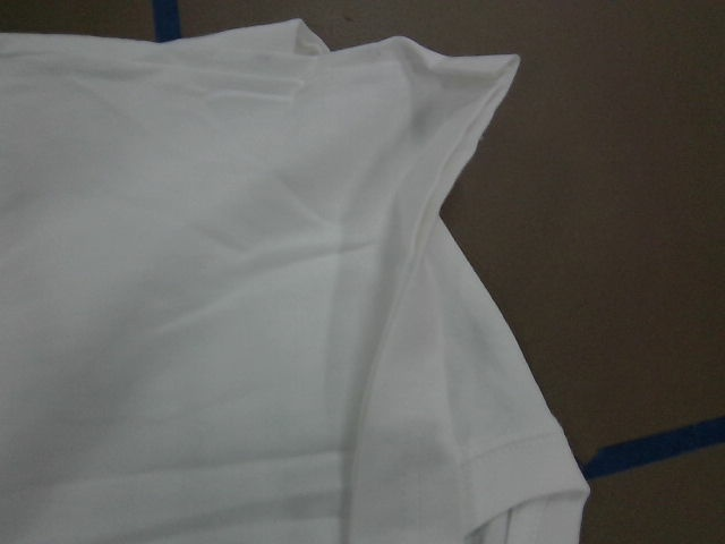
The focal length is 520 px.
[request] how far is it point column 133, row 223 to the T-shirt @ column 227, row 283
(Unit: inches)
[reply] roughly 1.5 inches
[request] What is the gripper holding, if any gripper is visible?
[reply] No gripper is visible
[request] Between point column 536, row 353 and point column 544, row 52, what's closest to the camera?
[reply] point column 536, row 353
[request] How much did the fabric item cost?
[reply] Can't tell from the photo
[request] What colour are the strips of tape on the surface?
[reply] The strips of tape are blue.
